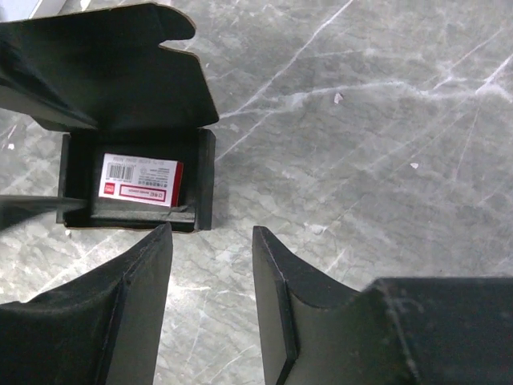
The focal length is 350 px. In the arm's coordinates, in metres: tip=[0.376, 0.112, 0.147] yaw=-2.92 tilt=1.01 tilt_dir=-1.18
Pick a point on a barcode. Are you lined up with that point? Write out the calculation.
Barcode: at (119, 170)
Where the gripper would land, going straight down: (262, 234)
Gap right in the picture ≈ -0.119 m
Gap up in the picture ≈ 0.053 m
Picture right, in the arm's axes = (cos(yaw), sin(yaw)) = (cos(-2.92), sin(-2.92)) = (-0.976, -0.220)
Picture up, in the arm's axes = (-sin(yaw), cos(yaw)) = (0.220, -0.976)
Move = gap right · picture right + gap up · picture up = -0.119 · (-0.976, -0.220) + 0.053 · (0.220, -0.976) = (0.128, -0.026) m
Goal = tip + move = (0.376, 0.112) + (0.128, -0.026) = (0.504, 0.086) m
Length of the move = √(0.128² + (-0.026)²) = 0.131 m
Lined up (within 0.02 m)? 0.131 ≥ 0.02, so no
